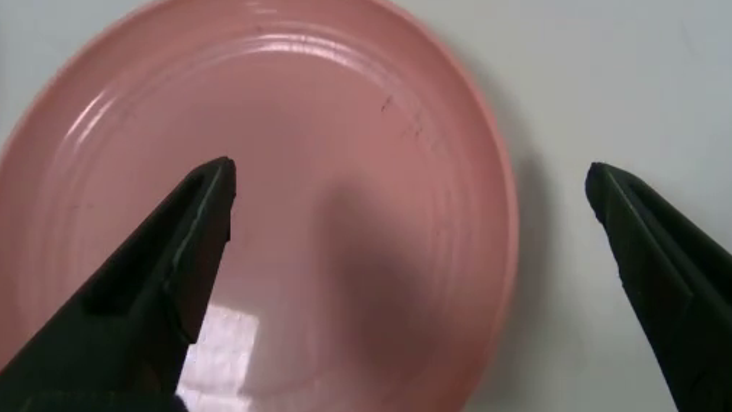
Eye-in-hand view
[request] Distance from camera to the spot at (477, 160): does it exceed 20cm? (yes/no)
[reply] no
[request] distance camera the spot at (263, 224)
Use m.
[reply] around 0.189m
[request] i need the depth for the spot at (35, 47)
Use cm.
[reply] around 22.9cm
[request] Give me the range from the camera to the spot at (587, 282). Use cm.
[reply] around 16.5cm
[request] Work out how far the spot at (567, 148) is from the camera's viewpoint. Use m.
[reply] around 0.178m
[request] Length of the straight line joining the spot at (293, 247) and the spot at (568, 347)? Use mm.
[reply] around 105mm
